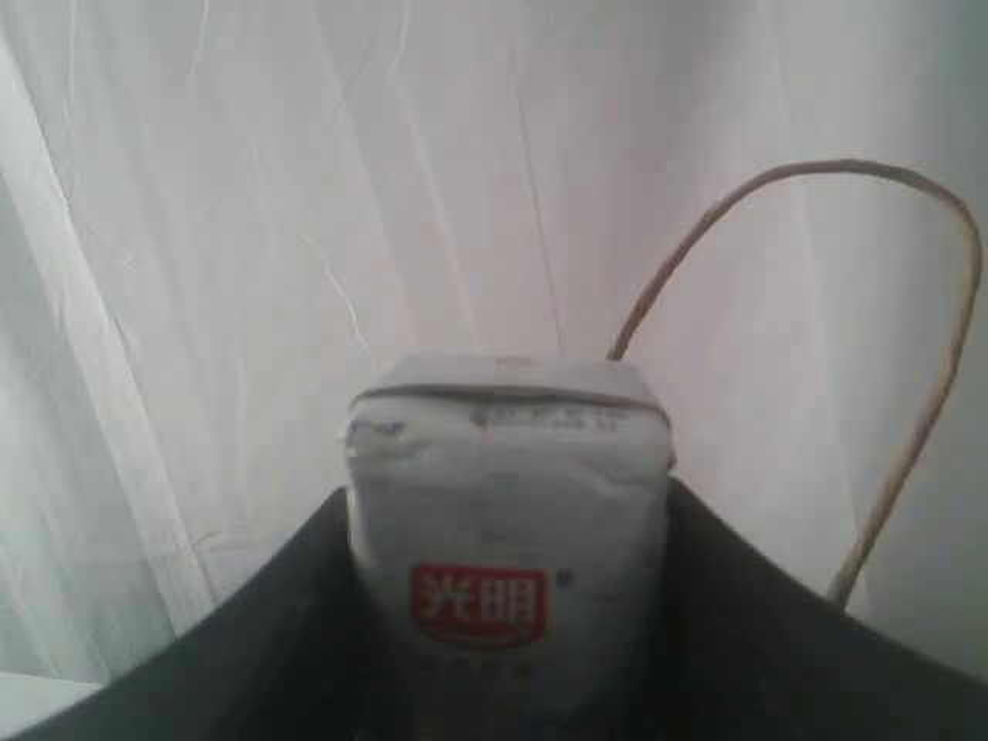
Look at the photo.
Is the gap between the fingertips and the small white-blue packet @ [507, 494] smaller than 5 centimeters?
Answer:
Yep.
